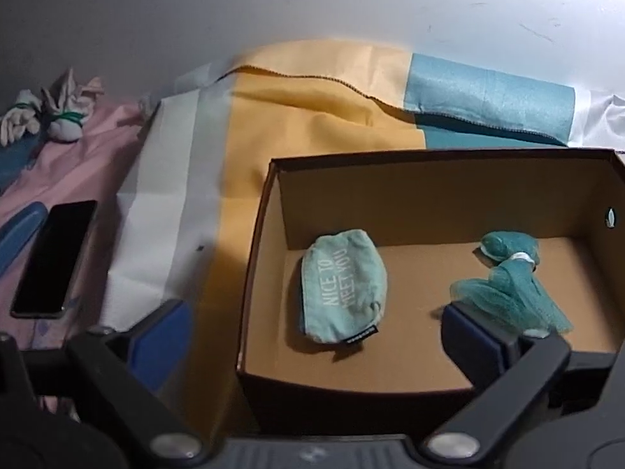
Could a parallel gripper set to 20 cm close around the pale teal soft cloth seen at x=342, y=267?
yes
depth of the dark phone seen at x=41, y=293
(in centimetres) Number only.
44.7
Say the depth of the pale teal soft cloth seen at x=342, y=267. (in centimetres) Number only.
41.2
How much is the distance from the cardboard box seen at x=427, y=207 to the dark phone seen at x=41, y=293, in centimetres? Number only.
41.4
